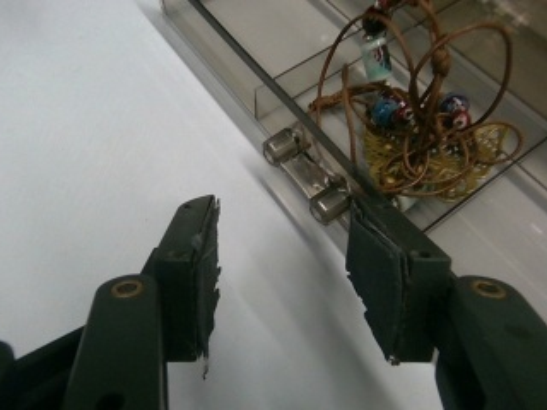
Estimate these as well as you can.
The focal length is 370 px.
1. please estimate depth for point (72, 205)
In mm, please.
132
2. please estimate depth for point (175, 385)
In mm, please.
109
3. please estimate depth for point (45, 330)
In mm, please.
114
